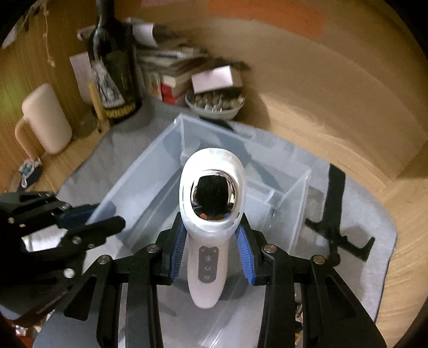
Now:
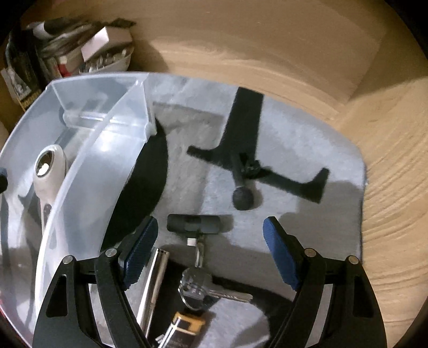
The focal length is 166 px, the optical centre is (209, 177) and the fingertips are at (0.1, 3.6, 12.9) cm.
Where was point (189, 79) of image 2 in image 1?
[295, 147]
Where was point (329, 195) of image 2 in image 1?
[371, 256]
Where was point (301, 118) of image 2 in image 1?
[367, 197]
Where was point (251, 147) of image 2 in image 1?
[338, 221]
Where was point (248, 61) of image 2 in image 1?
[337, 138]
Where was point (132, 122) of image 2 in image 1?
[270, 192]
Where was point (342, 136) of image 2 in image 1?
[386, 211]
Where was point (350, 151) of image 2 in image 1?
[390, 225]
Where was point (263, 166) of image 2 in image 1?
[342, 236]
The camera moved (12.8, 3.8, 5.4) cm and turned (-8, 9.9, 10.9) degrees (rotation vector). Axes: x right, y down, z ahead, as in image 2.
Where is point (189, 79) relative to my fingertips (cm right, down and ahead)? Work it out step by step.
In image 1: (295, 147)
Lens distortion: too large to triangulate
Depth ≈ 23.0 cm
Right of the camera ≈ -3.2 cm
Down from the camera ≈ -15.6 cm
From the fingertips = (right, down, depth) - fingertips = (-3.2, -15.6, 23.0) - (0.1, 3.6, 12.9) = (-3.3, -19.2, 10.1) cm
Would the fingertips close on that exact spot? no
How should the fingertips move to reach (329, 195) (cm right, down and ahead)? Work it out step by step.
In image 1: (371, 256)
Lens distortion: too large to triangulate
Depth ≈ 16.4 cm
Right of the camera ≈ 14.8 cm
Down from the camera ≈ 2.3 cm
From the fingertips = (right, down, depth) - fingertips = (14.8, 2.3, 16.4) - (0.1, 3.6, 12.9) = (14.7, -1.3, 3.5) cm
Would the fingertips close on that exact spot? no
